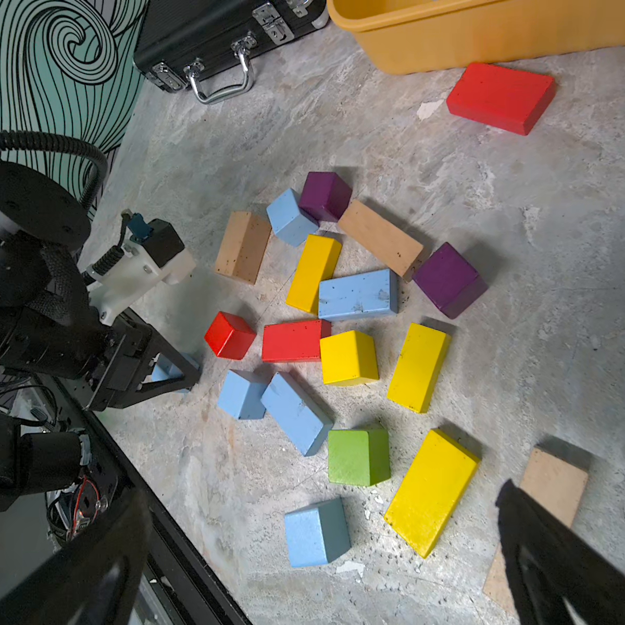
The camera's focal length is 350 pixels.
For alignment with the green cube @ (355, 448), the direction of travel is right.
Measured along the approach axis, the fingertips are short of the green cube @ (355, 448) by 98 mm.
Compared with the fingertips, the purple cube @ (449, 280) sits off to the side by 79 mm to the right.
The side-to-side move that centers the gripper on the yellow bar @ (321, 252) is 4 mm to the right.
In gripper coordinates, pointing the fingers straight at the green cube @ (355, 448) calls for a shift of 25 mm to the right and 83 mm down.
